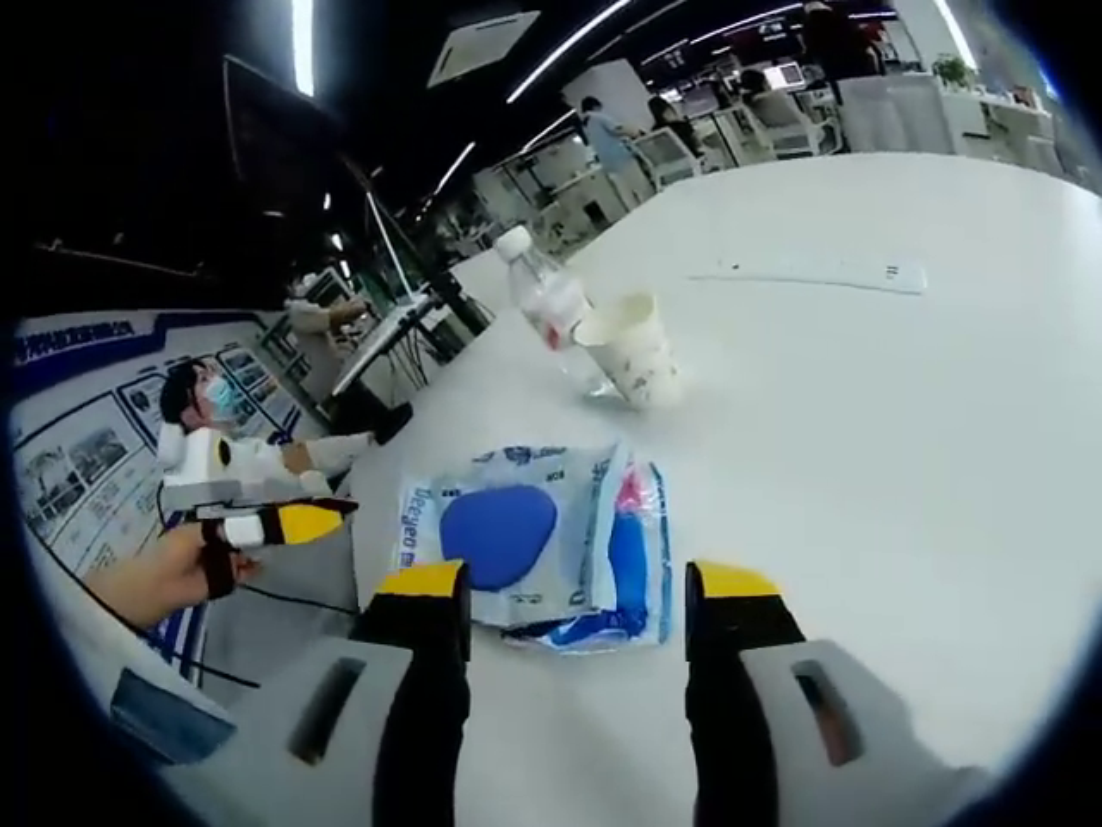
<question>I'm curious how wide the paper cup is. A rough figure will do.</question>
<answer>2 inches.</answer>
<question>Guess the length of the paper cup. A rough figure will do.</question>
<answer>3 inches.</answer>
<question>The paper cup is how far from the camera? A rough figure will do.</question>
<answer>10 inches.</answer>
